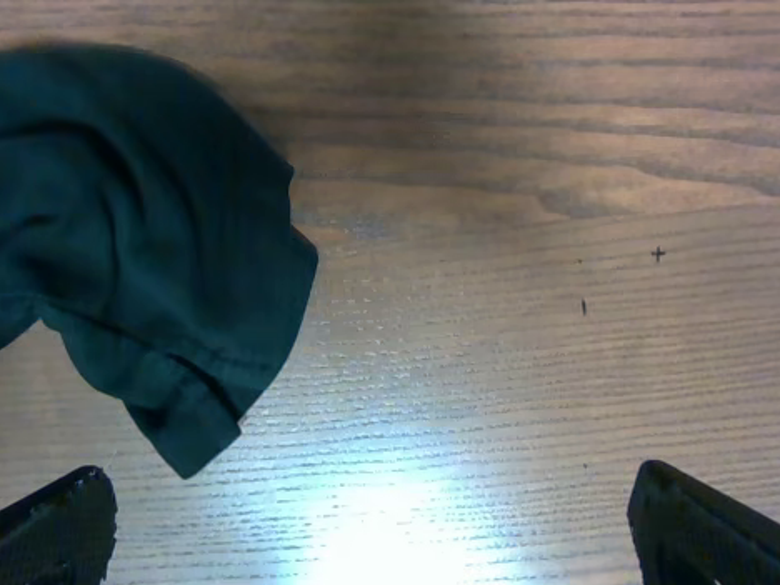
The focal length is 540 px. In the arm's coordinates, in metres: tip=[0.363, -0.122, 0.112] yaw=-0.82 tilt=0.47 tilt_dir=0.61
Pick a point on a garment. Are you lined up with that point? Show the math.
Garment: pixel (54, 185)
Spot straight below the gripper: (335, 386)
Offset right in the picture ≈ -0.096 m
Offset up in the picture ≈ 0.072 m
Picture right, in the arm's axes = (cos(yaw), sin(yaw)) = (cos(-0.82), sin(-0.82)) = (0.682, -0.731)
Picture up, in the arm's axes = (-sin(yaw), cos(yaw)) = (0.731, 0.682)
Move = offset right × picture right + offset up × picture up = -0.096 × (0.682, -0.731) + 0.072 × (0.731, 0.682) = (-0.013, 0.119) m
Goal = tip + move = (0.363, -0.122) + (-0.013, 0.119) = (0.350, -0.003) m
Length of the move = √((-0.013)² + 0.119²) = 0.120 m
Lined up (within 0.02 m)? 0.120 ≥ 0.02, so no
